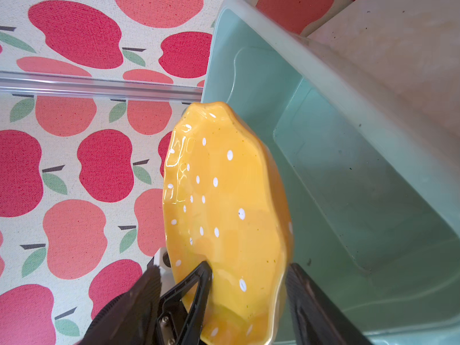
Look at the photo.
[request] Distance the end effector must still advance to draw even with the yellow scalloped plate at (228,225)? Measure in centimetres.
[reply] 6.0 centimeters.
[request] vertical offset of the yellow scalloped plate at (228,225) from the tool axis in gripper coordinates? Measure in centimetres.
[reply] Down by 2.7 centimeters.
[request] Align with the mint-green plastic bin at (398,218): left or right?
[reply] Right.
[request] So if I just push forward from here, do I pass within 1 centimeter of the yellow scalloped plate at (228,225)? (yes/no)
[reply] No.
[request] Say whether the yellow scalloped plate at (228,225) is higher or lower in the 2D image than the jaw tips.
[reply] Higher.
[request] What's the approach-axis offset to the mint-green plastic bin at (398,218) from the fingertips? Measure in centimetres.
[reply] 13.1 centimeters.
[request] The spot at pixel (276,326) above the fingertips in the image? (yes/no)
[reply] No.
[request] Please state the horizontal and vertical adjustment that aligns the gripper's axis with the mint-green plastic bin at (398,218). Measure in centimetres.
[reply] Right by 23.3 centimeters, down by 8.5 centimeters.
